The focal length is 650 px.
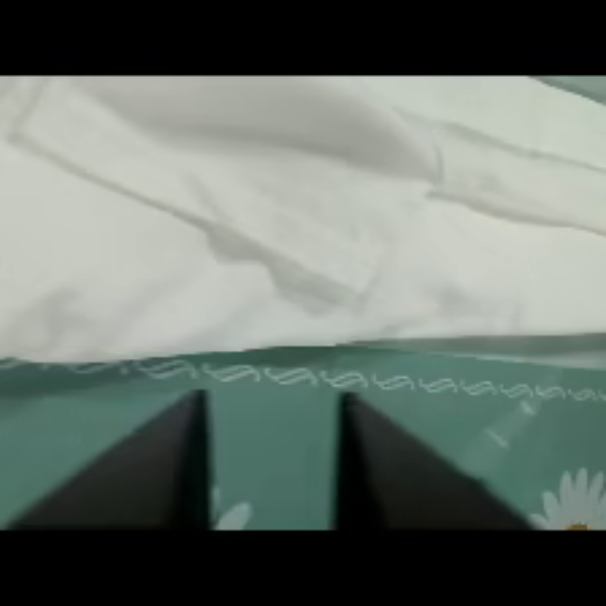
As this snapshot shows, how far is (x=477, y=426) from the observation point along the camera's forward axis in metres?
0.412

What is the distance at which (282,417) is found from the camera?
34.0cm

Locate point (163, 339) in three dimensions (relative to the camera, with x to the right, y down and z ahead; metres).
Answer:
(-0.056, 0.012, 0.305)

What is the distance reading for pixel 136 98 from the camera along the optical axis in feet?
0.973

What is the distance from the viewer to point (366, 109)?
1.176 ft

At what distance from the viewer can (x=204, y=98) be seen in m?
0.310

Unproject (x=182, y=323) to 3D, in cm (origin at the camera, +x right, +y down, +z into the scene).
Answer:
(-4.7, 0.5, 31.0)

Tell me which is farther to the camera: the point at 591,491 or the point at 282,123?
the point at 591,491

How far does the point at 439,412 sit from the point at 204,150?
0.210 meters

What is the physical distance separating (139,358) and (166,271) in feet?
0.138

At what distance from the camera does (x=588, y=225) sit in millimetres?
455

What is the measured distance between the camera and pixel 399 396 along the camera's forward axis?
1.242 ft

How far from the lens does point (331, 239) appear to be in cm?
34.9

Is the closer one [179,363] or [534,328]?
[179,363]

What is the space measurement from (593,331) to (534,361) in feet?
0.212

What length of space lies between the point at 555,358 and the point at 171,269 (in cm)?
28.4

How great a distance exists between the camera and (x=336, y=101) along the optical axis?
1.145ft

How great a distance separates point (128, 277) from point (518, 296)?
258 millimetres

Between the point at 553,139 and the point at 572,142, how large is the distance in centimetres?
1.9

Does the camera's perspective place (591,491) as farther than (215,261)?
Yes

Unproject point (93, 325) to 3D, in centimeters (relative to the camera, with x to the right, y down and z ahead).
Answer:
(-8.4, 0.6, 28.9)
